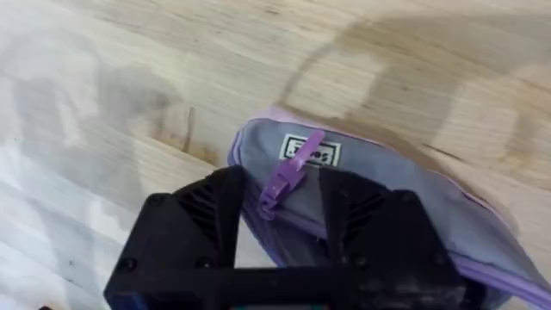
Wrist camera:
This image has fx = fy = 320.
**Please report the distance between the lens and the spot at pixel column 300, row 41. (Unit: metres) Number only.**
0.254

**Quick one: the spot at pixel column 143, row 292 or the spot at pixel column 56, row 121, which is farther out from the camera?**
spot at pixel column 56, row 121

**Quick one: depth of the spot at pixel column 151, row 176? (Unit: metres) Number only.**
0.326

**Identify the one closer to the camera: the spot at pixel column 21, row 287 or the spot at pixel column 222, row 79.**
spot at pixel column 222, row 79

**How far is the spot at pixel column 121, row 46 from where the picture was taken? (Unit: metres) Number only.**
0.303

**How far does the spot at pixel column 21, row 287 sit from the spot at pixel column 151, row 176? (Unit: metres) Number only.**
0.291

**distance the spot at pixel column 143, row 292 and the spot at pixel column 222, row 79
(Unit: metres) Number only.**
0.205

